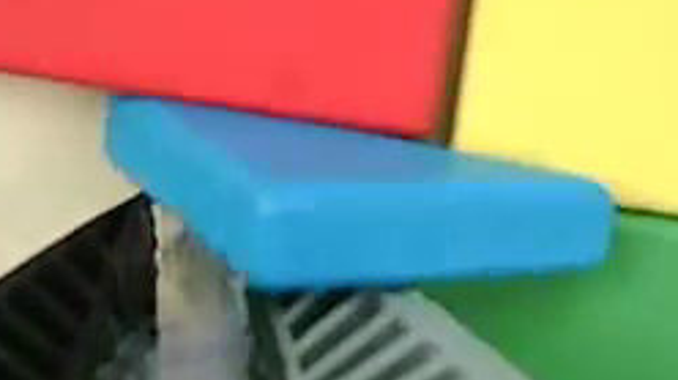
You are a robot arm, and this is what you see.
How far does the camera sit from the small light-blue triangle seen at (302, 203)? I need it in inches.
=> 3.9 inches
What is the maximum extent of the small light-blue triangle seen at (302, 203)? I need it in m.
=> 0.043 metres
